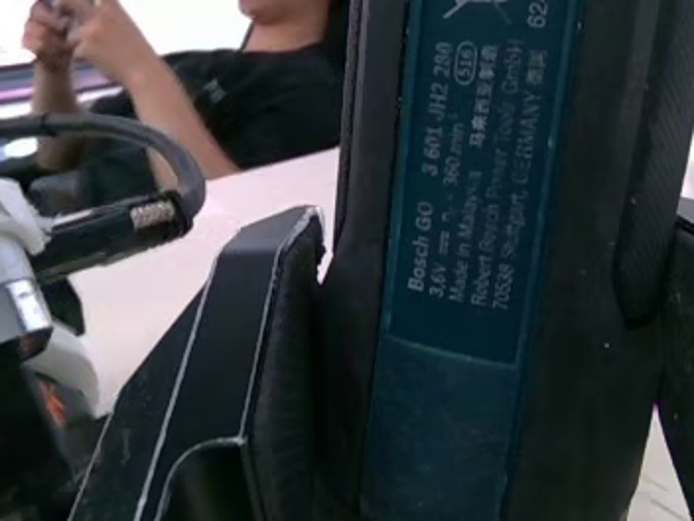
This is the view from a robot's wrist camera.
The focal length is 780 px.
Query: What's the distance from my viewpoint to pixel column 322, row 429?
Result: Approx. 8.5 cm.
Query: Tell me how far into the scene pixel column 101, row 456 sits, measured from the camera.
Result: Approx. 6.3 cm.
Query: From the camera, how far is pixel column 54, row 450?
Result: Approx. 13.3 cm.
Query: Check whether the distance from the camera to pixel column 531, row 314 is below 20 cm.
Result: Yes.
